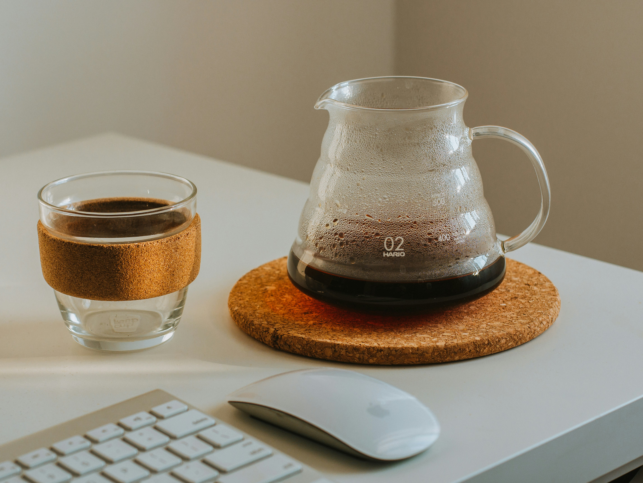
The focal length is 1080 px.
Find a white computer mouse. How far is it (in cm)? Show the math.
Location: (343, 411)
Edge pixels: (231, 393), (438, 432)
Apparent size = √((438 − 231)² + (432 − 393)²) = 211 px
Physical size ≈ 9.8 cm
Distance from the camera = focal length × physical size ÷ apparent size = 1080 × 9.8 ÷ 211 = 50.2 cm
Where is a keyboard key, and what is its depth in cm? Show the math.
Location: (238, 455)
Edge pixels: (205, 462), (269, 447)
Apparent size = √((269 − 205)² + (462 − 447)²) = 66 px
Physical size ≈ 2.9 cm
Distance from the camera = focal length × physical size ÷ apparent size = 1080 × 2.9 ÷ 66 = 47.5 cm
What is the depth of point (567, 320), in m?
0.637
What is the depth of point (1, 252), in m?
0.773
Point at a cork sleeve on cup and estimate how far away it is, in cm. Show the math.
Location: (121, 265)
Edge pixels: (43, 268), (200, 262)
Apparent size = √((200 − 43)² + (268 − 262)²) = 157 px
Physical size ≈ 8.3 cm
Distance from the camera = focal length × physical size ÷ apparent size = 1080 × 8.3 ÷ 157 = 57.1 cm
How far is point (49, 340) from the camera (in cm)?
61.9
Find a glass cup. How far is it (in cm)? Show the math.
Location: (119, 225)
Edge pixels: (115, 171), (124, 350)
Apparent size = √((124 − 115)² + (350 − 171)²) = 179 px
Physical size ≈ 9.9 cm
Distance from the camera = focal length × physical size ÷ apparent size = 1080 × 9.9 ÷ 179 = 59.7 cm
